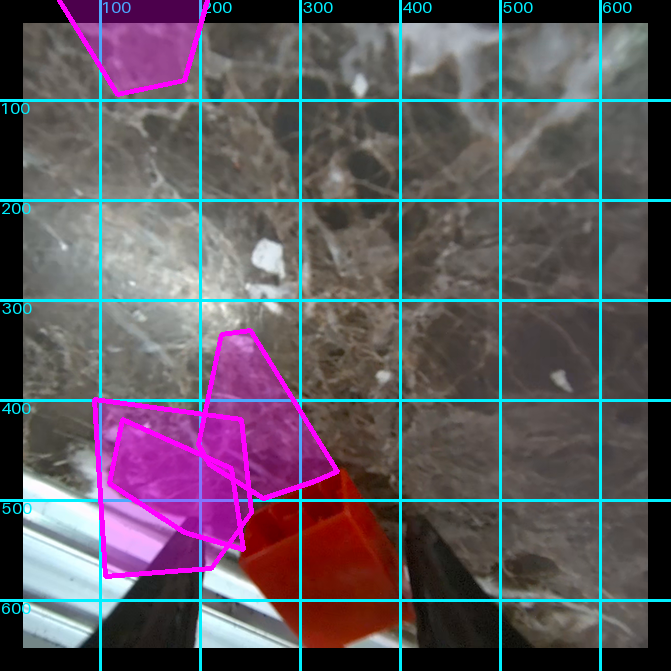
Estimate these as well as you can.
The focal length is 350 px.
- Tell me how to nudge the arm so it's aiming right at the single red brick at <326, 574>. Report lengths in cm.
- 0.6 cm to the right, 0.0 cm down
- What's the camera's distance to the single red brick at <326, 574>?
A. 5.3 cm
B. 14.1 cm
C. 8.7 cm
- C.
